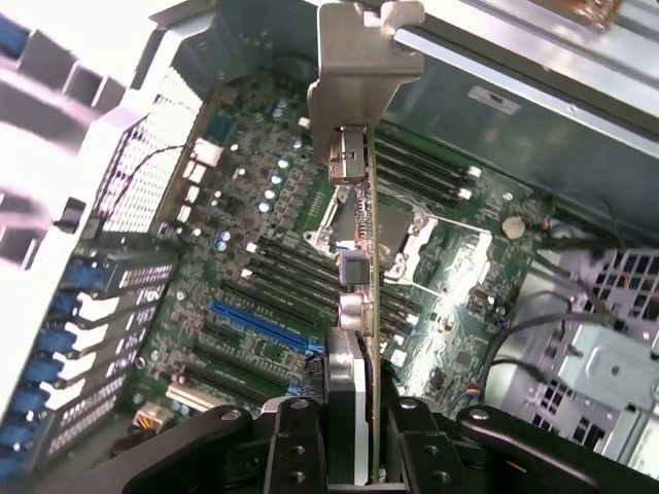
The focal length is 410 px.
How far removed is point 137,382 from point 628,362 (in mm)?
388

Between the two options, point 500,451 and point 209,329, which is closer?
point 500,451

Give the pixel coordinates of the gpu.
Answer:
[360,298]

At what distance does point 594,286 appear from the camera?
0.359 m

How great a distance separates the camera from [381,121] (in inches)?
13.91

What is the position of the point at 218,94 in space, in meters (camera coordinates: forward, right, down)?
(0.327, -0.089, -0.128)

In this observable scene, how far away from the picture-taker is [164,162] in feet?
0.964

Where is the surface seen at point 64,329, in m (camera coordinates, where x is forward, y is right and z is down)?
(0.243, -0.160, 0.047)

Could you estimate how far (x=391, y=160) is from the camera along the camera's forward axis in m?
0.351

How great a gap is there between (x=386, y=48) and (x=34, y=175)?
0.391m

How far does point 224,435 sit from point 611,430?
0.993ft

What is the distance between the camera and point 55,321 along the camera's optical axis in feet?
0.794

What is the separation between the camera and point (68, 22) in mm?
372

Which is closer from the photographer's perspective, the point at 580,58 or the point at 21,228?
the point at 21,228

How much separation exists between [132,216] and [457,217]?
26.0 cm

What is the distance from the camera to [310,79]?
0.338m

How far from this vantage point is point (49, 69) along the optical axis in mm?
354

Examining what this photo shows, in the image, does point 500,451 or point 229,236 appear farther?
point 229,236

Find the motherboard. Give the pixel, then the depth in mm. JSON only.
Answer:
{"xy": [258, 268], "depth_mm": 351}
